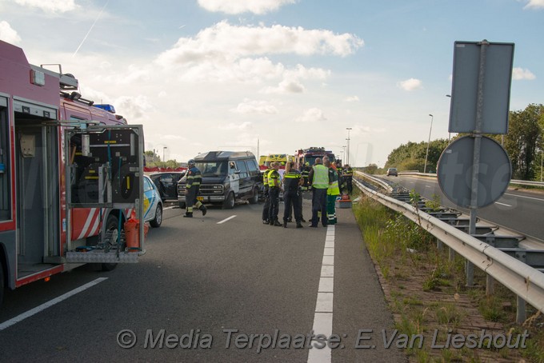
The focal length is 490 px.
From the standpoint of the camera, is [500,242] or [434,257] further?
[434,257]

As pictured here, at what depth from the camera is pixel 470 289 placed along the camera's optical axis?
6555 millimetres

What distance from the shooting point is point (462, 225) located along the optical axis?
8164 millimetres

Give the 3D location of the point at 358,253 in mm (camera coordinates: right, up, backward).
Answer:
(1684, -1418, -9688)

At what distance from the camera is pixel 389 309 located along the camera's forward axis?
5.88 meters

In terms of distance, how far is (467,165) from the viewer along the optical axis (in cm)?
662

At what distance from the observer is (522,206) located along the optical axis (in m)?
19.9

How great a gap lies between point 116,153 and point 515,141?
5785cm

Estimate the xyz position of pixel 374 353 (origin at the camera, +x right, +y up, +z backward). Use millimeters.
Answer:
(938, -1579, -4551)

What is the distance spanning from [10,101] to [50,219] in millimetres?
1972

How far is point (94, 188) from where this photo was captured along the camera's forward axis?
301 inches

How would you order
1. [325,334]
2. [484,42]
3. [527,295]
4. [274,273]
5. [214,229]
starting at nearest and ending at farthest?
[527,295] < [325,334] < [484,42] < [274,273] < [214,229]

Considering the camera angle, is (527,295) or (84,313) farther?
(84,313)

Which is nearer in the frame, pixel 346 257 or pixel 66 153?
pixel 66 153

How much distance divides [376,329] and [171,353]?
6.93ft

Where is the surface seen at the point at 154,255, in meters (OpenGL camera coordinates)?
(-2.30, -1.44, -9.62)

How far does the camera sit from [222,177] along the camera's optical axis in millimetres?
19859

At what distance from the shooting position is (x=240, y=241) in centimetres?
1121

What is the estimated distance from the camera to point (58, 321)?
5.52 meters

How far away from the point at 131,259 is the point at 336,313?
9.92 ft

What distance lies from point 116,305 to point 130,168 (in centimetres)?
214

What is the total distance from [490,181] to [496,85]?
4.23ft

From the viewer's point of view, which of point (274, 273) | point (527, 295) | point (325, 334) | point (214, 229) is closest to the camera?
point (527, 295)
